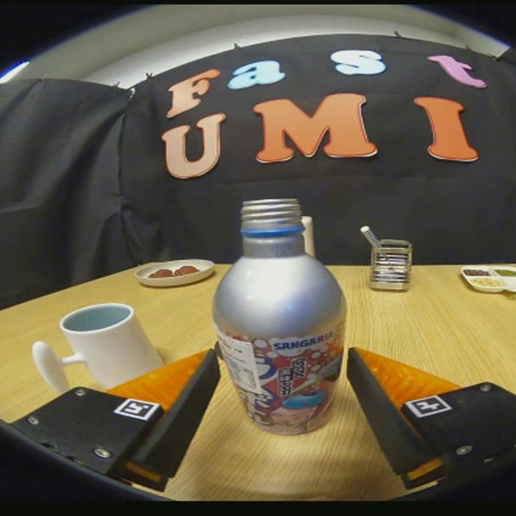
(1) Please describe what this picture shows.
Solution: A two-fingered gripper is positioned around a silver bottle on a wooden table, with a white mug, some dishes and a small container nearby and colourful letters on a black curtain behind.
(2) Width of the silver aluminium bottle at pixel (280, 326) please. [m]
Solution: It measures about 0.066 metres.
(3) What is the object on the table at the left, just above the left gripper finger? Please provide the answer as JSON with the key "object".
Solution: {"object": "white mug"}
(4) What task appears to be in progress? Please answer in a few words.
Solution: Grasping a bottle
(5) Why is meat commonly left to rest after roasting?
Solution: Resting allows the meat to retain more of its juices when it is carved.
